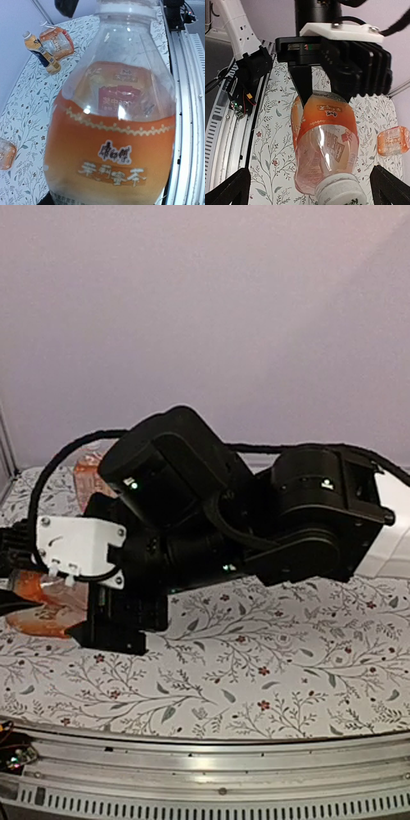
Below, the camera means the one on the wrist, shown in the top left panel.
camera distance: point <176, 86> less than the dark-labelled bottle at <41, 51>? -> Yes.
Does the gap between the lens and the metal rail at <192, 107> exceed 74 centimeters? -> No.
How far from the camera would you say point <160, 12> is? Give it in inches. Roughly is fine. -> 21 inches.
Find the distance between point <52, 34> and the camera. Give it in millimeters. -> 512 millimeters.
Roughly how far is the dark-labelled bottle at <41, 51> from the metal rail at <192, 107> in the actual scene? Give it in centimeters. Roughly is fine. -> 52 centimeters.
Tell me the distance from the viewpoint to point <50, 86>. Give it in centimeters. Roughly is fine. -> 55 centimeters.
